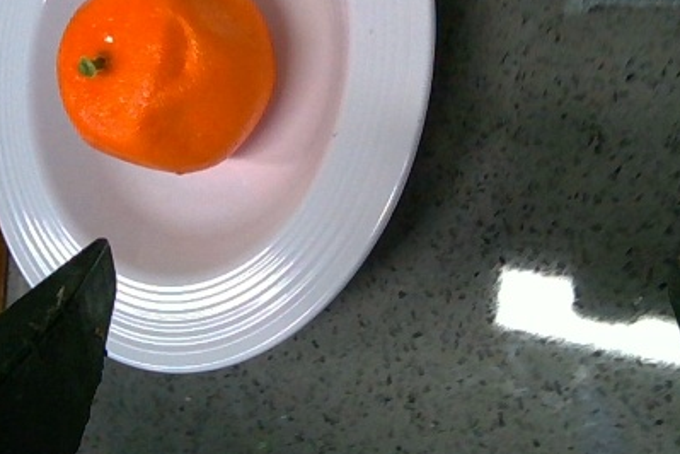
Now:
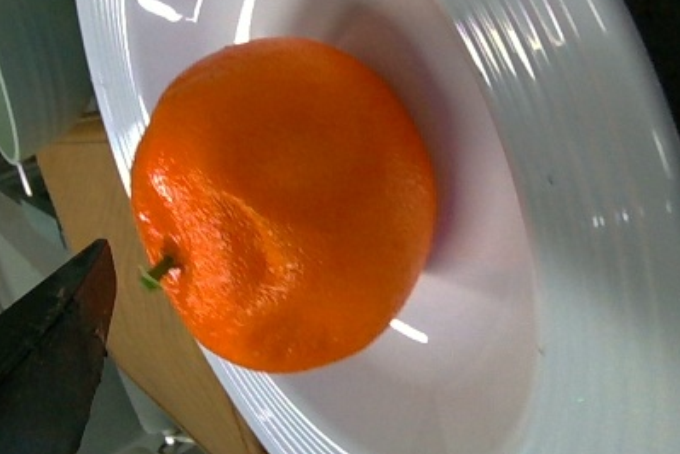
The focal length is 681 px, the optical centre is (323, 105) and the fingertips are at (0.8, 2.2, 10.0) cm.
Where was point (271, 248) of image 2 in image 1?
[192, 57]
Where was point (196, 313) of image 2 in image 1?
[105, 101]
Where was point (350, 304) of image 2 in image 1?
[216, 118]
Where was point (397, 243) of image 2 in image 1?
[254, 91]
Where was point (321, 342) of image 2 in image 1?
[185, 142]
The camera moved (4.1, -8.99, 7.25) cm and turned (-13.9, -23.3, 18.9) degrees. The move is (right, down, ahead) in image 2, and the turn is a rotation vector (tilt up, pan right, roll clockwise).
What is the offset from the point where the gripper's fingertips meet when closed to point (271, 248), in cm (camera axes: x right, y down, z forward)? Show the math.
Match in image 1: (192, 57)
Lens distortion: small
Without the rotation = (192, 57) rotated by (13.9, 23.3, -18.9) degrees = (432, -114)
Shift in y = -114 - 248 = -362 px
Pixels from centre = -114 - 105 = -219 px
Depth = (focal length * move down - pixels from centre * move ahead) / shift = (681 * (-8.99) - (-219) * 7.25) / (-362) = (-6122.19 - (-1587.75)) / (-362) = -4534.44 / (-362) = 12.5 cm
Right of the camera = (x - centre x) * depth / focal length = (271 - 323) * 12.5 / 681 = -1.0 cm
Down from the camera = (y - centre y) * depth / focal length = (248 - 105) * 12.5 / 681 = 2.6 cm
Offset = (right, down, depth) - fingertips = (-1.0, 2.6, 12.5) - (0.8, 2.2, 10.0) = (-1.8, 0.4, 2.5) cm
Between the fingers? no
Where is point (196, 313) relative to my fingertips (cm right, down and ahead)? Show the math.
Match in image 1: (105, 101)
Lens distortion: small
Without the rotation = (105, 101) rotated by (13.9, 23.3, -18.9) degrees = (367, -38)
Shift in y = -38 - 313 = -351 px
Pixels from centre = -38 - 105 = -143 px
Depth = (focal length * move down - pixels from centre * move ahead) / shift = (681 * (-8.99) - (-143) * 7.25) / (-351) = (-6122.19 - (-1036.75)) / (-351) = -5085.44 / (-351) = 14.5 cm
Right of the camera = (x - centre x) * depth / focal length = (196 - 323) * 14.5 / 681 = -2.7 cm
Down from the camera = (y - centre y) * depth / focal length = (313 - 105) * 14.5 / 681 = 4.4 cm
Offset = (right, down, depth) - fingertips = (-2.7, 4.4, 14.5) - (0.8, 2.2, 10.0) = (-3.5, 2.2, 4.5) cm
Between the fingers? no
